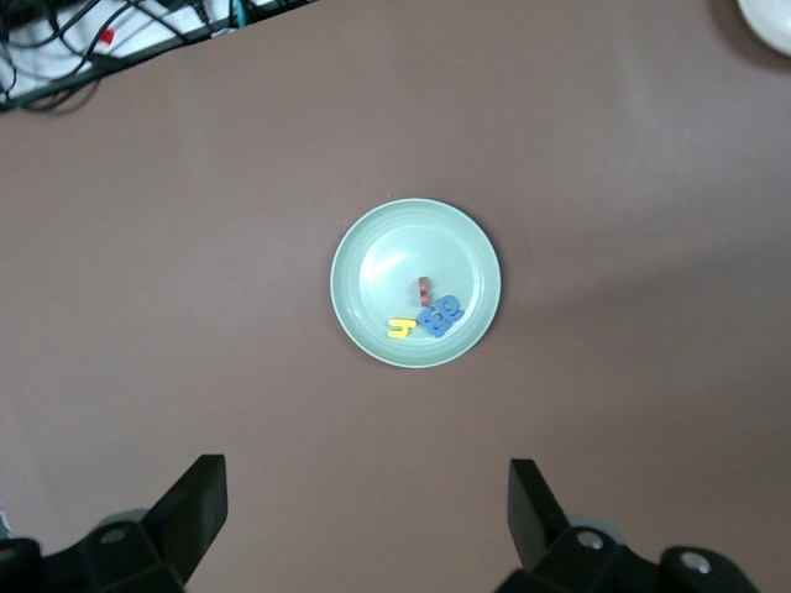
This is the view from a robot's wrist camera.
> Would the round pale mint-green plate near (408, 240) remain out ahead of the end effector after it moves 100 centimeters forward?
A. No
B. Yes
A
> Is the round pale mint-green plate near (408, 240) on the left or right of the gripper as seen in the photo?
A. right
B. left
A
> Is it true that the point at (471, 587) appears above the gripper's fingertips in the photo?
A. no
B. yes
A
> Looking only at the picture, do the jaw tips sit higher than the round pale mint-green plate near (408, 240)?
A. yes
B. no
B
